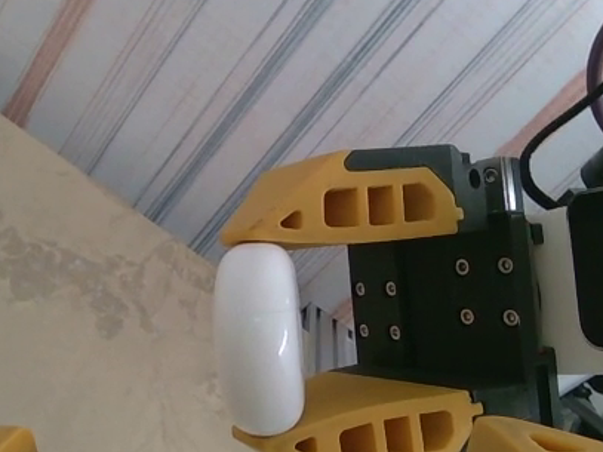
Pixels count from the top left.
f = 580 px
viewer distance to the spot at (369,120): 72.9 cm
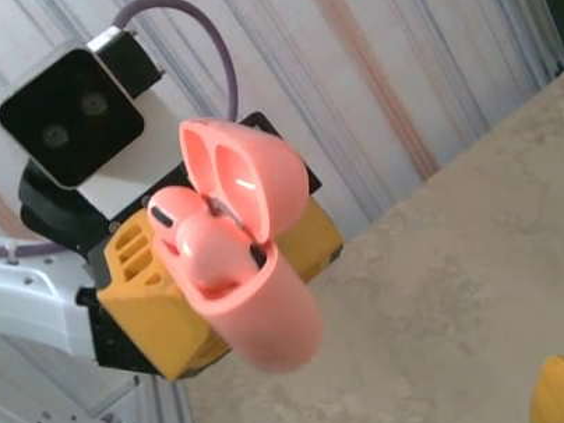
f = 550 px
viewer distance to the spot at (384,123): 82.3 cm
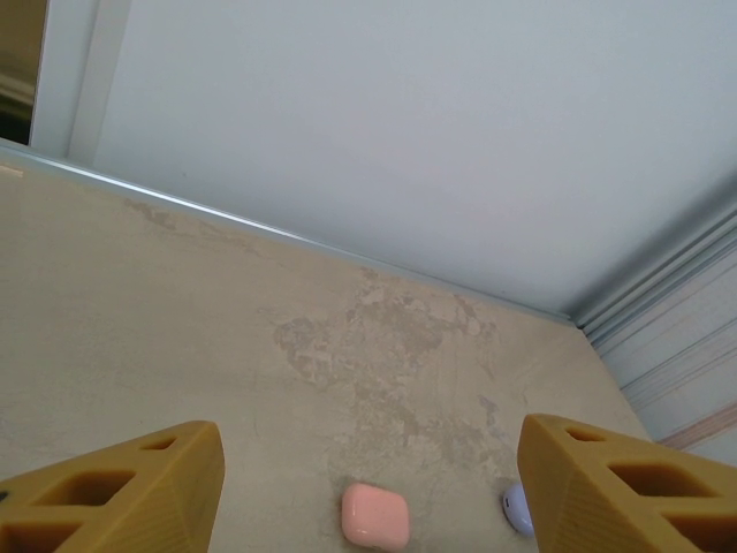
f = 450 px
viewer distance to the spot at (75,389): 31.7 cm
